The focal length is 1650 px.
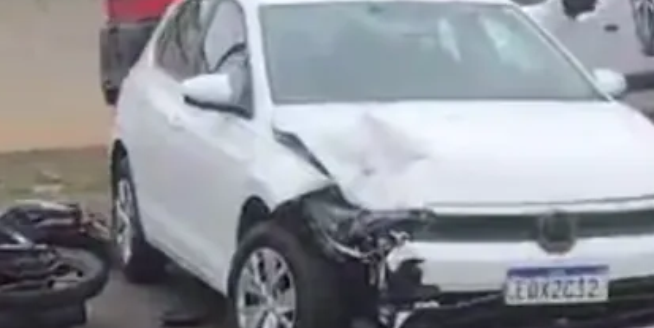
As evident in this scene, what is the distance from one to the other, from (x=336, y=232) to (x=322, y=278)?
19 cm

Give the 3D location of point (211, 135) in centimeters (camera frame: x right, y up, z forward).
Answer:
(-47, 11, 661)

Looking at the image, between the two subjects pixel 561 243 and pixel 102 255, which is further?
pixel 102 255

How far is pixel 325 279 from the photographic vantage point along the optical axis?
5.66m

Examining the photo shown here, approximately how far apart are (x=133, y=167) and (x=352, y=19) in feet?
5.05

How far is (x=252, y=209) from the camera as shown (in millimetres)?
6134

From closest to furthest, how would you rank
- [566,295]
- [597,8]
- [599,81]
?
1. [566,295]
2. [599,81]
3. [597,8]

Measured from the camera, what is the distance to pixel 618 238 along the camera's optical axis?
218 inches

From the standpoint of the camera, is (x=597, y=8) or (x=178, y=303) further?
(x=597, y=8)

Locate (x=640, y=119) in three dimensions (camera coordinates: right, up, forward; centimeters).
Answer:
(118, 17, 626)

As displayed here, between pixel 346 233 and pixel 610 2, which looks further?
pixel 610 2

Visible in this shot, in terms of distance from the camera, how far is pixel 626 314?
5617mm

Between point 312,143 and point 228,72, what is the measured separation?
0.95m

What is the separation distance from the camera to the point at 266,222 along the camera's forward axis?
596 centimetres

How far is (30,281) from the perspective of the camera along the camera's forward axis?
6.63 meters

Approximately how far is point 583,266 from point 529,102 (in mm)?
1010

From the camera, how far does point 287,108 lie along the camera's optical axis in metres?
6.23

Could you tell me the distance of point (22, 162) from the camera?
14.2m

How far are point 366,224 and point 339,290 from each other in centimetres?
29

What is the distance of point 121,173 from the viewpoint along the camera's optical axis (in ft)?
26.6

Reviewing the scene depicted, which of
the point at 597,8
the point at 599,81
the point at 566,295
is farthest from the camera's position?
the point at 597,8

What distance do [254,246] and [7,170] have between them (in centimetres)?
804

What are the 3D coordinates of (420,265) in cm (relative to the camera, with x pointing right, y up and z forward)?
(30, -33, 541)
